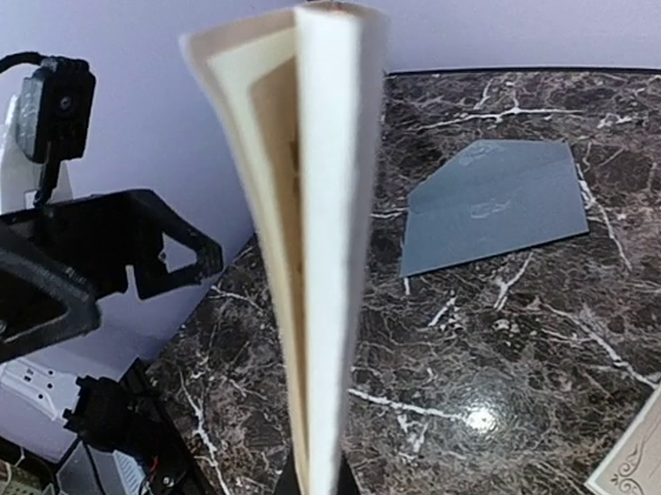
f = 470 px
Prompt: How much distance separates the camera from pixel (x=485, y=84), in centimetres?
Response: 66.4 cm.

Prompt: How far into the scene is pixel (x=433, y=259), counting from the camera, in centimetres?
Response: 52.8 cm.

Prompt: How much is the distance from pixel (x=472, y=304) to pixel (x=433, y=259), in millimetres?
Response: 83 mm.

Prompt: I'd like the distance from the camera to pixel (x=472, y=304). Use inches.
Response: 18.2 in.

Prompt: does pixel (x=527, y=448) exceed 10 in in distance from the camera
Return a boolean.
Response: True

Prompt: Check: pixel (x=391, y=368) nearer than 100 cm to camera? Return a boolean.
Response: True

